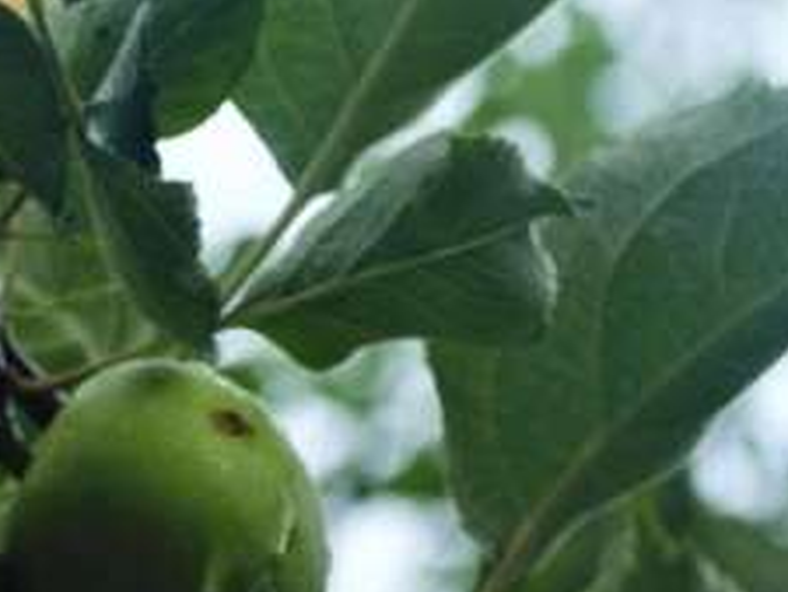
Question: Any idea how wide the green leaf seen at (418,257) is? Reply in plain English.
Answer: roughly 2.5 centimeters

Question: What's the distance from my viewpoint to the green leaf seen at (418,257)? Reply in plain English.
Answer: Looks like 56.3 centimeters.

